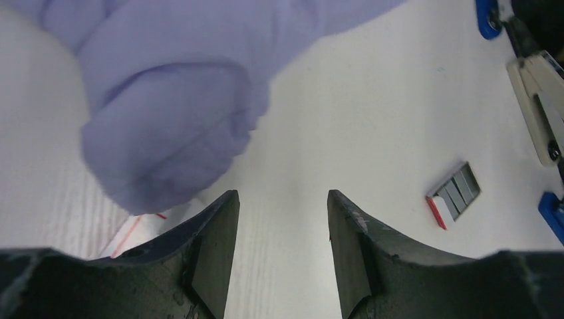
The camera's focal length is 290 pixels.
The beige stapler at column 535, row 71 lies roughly 38.9cm from the fingertips.
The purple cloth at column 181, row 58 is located 8.3cm from the end effector's fingertips.
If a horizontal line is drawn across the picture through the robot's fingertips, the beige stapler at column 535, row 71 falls above it.
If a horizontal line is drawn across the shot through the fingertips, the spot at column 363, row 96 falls above it.
